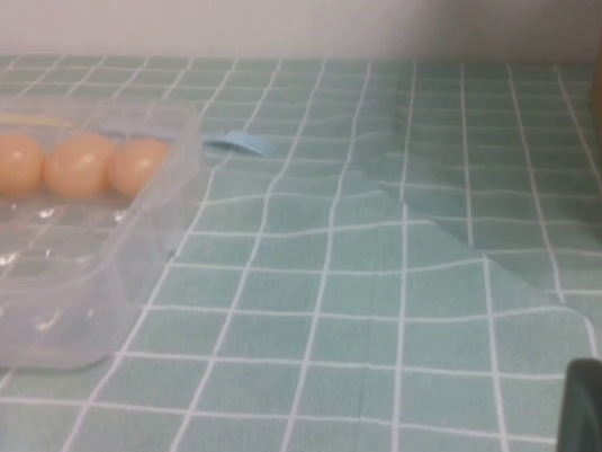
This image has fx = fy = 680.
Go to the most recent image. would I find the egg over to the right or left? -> left
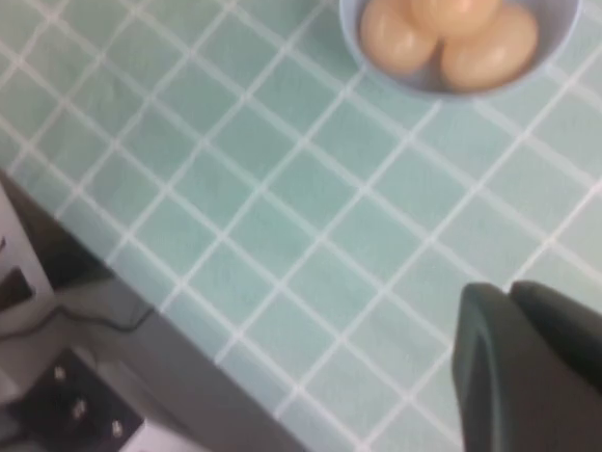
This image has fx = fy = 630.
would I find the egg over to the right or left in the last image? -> right
